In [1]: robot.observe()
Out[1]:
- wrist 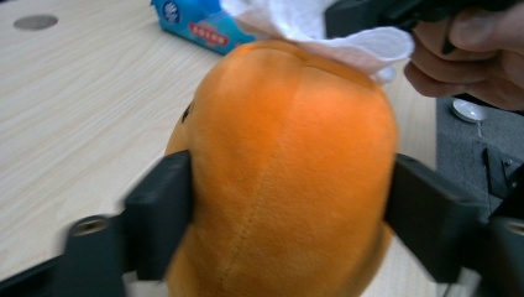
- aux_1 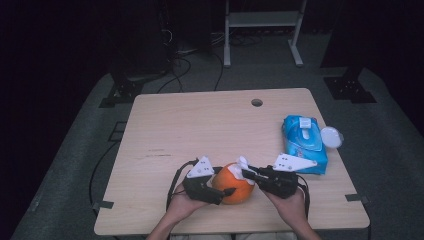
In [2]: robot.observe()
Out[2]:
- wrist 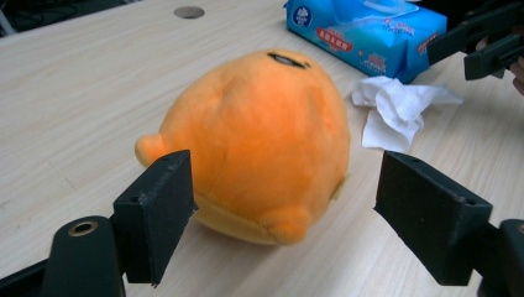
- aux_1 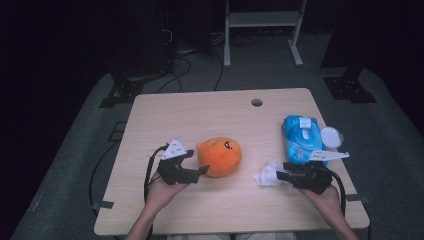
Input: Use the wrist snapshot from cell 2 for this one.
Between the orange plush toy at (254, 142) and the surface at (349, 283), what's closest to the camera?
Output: the orange plush toy at (254, 142)
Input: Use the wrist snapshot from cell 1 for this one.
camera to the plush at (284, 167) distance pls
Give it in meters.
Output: 0.072 m
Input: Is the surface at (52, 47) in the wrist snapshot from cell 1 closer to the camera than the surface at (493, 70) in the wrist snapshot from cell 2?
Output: no
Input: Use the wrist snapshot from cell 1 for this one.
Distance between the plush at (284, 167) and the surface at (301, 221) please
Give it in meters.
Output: 0.015 m
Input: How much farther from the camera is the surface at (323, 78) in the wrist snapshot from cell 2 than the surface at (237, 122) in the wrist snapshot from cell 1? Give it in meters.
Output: 0.102 m
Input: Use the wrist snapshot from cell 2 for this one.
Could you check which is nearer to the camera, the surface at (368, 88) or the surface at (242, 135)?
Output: the surface at (242, 135)
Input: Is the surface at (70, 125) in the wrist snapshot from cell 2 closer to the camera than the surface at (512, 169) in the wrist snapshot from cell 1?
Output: yes
